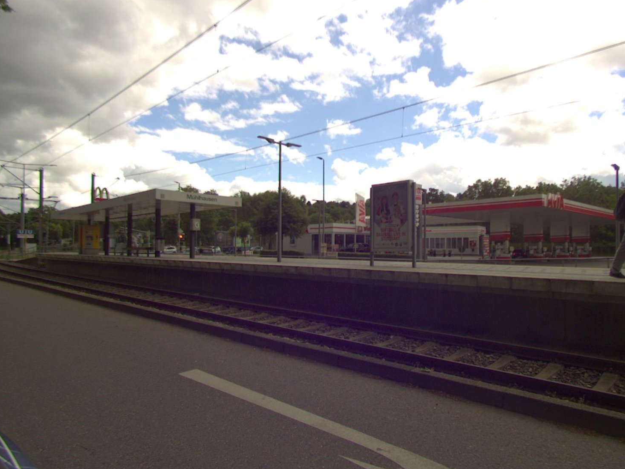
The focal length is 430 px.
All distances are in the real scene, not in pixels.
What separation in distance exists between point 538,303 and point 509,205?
33497 millimetres

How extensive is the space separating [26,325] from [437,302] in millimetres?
7907

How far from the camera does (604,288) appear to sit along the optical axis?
5807 millimetres

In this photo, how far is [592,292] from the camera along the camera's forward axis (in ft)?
19.3

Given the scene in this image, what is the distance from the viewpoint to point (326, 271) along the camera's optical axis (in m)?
9.89

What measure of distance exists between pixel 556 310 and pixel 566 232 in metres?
52.9

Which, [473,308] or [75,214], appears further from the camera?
[75,214]

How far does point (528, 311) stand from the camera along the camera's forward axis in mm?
7169

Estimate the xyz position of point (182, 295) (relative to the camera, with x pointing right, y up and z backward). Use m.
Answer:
(-3.98, -1.81, -13.47)

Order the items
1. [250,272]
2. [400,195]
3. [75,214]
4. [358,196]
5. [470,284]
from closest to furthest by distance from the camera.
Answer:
[470,284], [400,195], [250,272], [75,214], [358,196]

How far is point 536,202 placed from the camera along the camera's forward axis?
35.5 meters

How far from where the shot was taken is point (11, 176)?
32.9 metres

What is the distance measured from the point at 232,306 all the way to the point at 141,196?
31.4 ft

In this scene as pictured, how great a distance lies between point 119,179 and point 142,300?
27096mm

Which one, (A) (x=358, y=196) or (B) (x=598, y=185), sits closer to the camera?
(A) (x=358, y=196)

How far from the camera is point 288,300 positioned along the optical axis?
11895 mm

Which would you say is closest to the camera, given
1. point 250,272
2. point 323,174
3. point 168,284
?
point 250,272

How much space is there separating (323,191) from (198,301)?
96.7ft

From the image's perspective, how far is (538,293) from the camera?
257 inches

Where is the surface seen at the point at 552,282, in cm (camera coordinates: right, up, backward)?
(371, -72, -631)

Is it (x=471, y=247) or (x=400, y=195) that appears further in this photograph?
(x=471, y=247)

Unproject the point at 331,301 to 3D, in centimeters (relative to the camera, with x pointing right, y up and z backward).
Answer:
(50, -163, -1070)

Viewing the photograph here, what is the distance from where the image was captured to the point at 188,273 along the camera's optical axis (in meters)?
16.2
